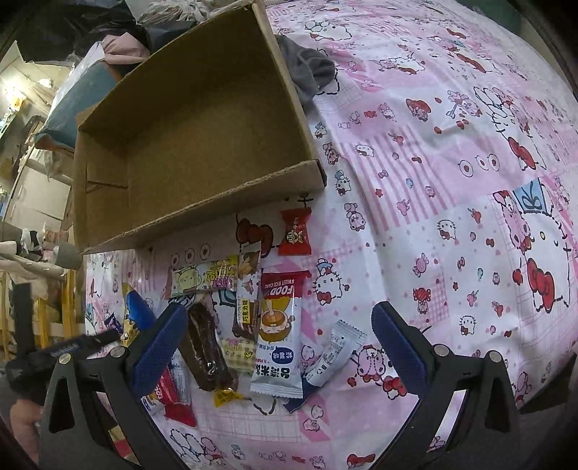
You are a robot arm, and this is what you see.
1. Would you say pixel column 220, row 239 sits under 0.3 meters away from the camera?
yes
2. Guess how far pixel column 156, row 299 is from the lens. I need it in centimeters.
roughly 23.4 centimeters
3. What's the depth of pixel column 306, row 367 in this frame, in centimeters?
roughly 16.5 centimeters
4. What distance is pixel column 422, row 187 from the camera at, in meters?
roughly 0.163 meters
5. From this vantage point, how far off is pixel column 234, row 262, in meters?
roughly 0.213 meters
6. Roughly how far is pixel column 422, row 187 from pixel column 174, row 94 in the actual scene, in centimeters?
roughly 30.1 centimeters
